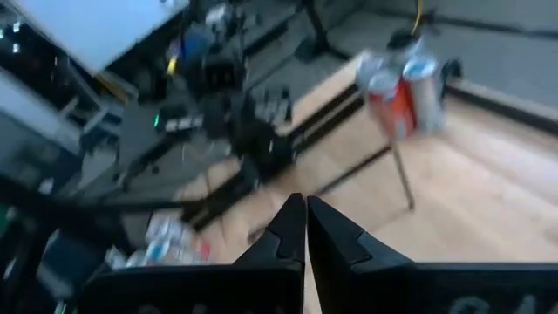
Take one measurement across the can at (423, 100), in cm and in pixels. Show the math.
Real size: about 13.9 cm
Edge pixels: (418, 56), (428, 132)
Apparent size = sqrt((428 - 418)^2 + (132 - 56)^2) = 77 px
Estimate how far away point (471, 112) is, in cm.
51.6
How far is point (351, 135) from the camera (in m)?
0.623
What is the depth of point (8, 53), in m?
2.541
